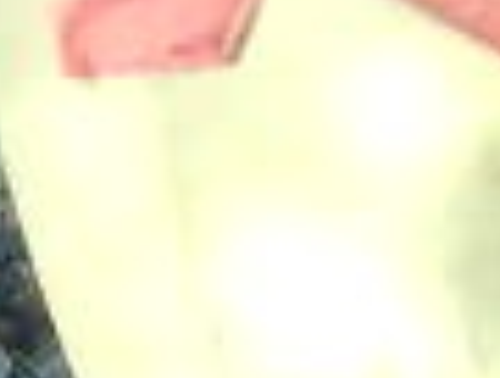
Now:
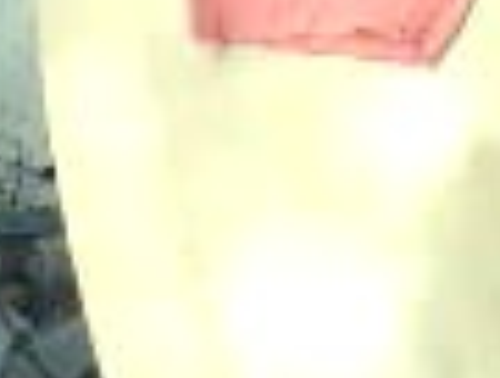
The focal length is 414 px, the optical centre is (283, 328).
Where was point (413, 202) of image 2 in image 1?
[272, 183]
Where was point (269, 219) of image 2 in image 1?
[169, 214]
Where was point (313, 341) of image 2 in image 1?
[216, 309]
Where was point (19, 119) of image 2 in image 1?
out of view
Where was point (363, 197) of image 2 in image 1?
[234, 185]
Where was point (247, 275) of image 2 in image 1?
[160, 261]
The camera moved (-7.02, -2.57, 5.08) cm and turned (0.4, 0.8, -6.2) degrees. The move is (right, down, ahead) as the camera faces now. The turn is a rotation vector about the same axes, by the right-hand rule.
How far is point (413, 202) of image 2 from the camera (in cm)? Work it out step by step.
Match in image 1: (272, 183)
Lens distortion: too large to triangulate
Depth by eye ≈ 21.2 cm
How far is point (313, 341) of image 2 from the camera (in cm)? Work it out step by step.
Match in image 1: (216, 309)
Lens distortion: small
Corrected for the turn = (216, 309) rotated by (-0.4, -0.8, 6.2) degrees = (212, 304)
Parallax in x = 212 - 313 = -101 px
Pixels from centre = 212 - 283 = -71 px
Depth = (focal length × move right - pixels from centre × move ahead) / parallax = (414 × (-7.02) - (-71) × 5.08) / (-101) = (-2906.28 - (-360.68)) / (-101) = -2545.6 / (-101) = 25.2 cm
